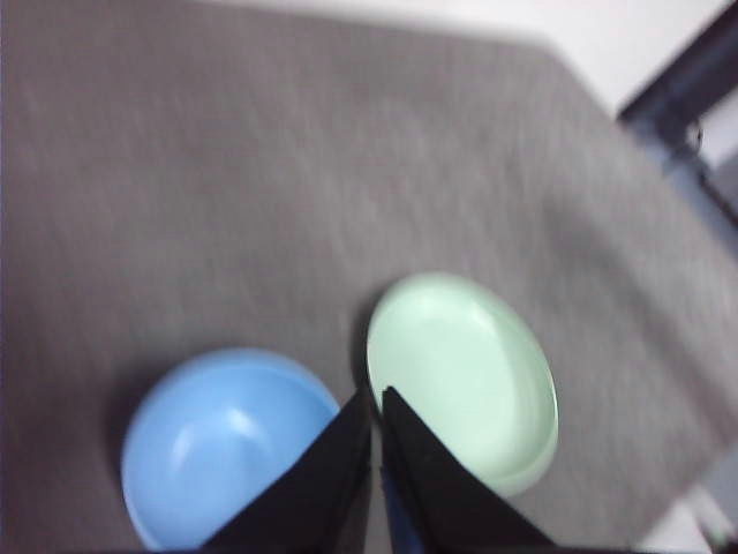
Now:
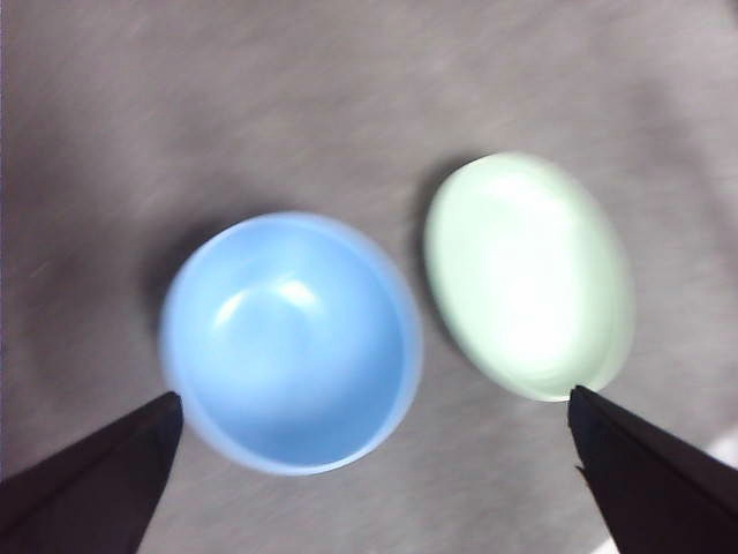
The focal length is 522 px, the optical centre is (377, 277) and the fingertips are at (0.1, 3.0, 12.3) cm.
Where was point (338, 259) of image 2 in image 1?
[279, 389]
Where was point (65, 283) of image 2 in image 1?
[38, 437]
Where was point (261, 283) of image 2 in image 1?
[210, 421]
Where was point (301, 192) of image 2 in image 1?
[247, 331]
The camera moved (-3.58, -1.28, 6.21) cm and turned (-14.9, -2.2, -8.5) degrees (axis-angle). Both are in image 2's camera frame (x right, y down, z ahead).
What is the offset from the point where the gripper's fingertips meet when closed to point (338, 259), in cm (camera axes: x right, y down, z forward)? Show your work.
In image 1: (279, 389)
Lens distortion: small
Without the rotation = (279, 389) rotated by (14.9, 2.2, 8.5) degrees = (296, 238)
Shift in x = 296 − 338 = -42 px
Pixels from centre = 296 − 377 = -81 px
Depth = (focal length × move right − pixels from centre × move ahead) / shift = (522 × (-3.58) − (-81) × 6.21) / (-42) = (-1868.76 − (-503.01)) / (-42) = -1365.75 / (-42) = 32.5 cm
Right of the camera = (x − centre x) × depth / focal length = (338 − 377) × 32.5 / 522 = -2.4 cm
Down from the camera = (y − centre y) × depth / focal length = (259 − 277) × 32.5 / 522 = -1.1 cm
Offset = (right, down, depth) − fingertips = (-2.4, -1.1, 32.5) − (0.1, 3.0, 12.3) = (-2.5, -4.1, 20.2) cm
Between the fingers? no
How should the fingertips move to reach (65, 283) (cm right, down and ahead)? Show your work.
In image 1: (38, 437)
Lens distortion: too large to triangulate
Depth ≈ 27.9 cm
Right of the camera ≈ -16.5 cm
Down from the camera ≈ 0.3 cm
Offset = (right, down, depth) − fingertips = (-16.5, 0.3, 27.9) − (0.1, 3.0, 12.3) = (-16.6, -2.7, 15.6) cm
Between the fingers? no
